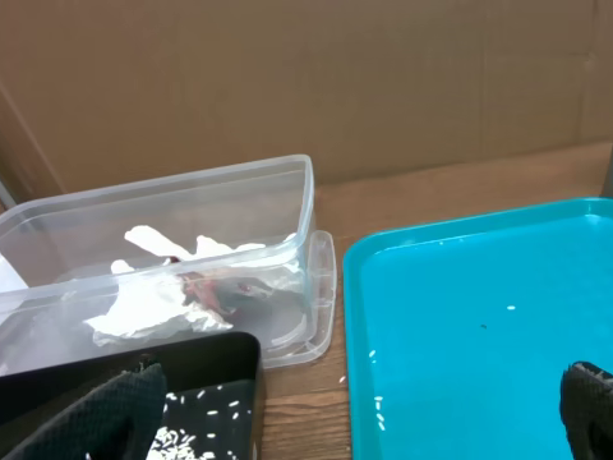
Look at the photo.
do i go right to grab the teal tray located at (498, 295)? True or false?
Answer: true
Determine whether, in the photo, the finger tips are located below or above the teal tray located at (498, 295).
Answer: below
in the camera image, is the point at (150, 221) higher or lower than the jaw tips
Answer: higher
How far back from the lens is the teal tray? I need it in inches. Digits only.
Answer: 13.9
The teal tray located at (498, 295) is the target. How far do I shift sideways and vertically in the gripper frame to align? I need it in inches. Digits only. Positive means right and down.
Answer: 4.4, 5.2
